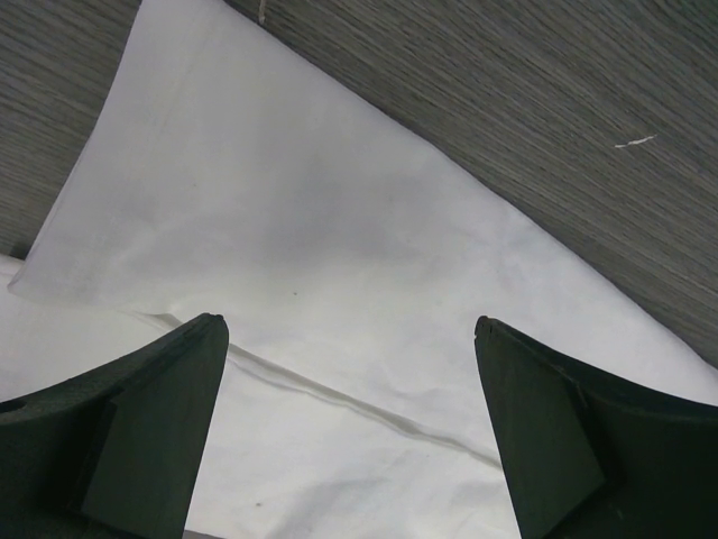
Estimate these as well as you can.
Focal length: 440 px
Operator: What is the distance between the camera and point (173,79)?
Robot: Approximately 17.0 cm
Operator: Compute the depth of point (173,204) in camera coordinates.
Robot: Approximately 18.7 cm
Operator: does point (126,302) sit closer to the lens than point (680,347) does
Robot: Yes
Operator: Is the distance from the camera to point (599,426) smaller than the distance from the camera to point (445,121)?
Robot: Yes
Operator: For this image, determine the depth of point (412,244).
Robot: Approximately 21.3 cm
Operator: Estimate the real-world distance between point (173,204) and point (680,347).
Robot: Approximately 29.0 cm
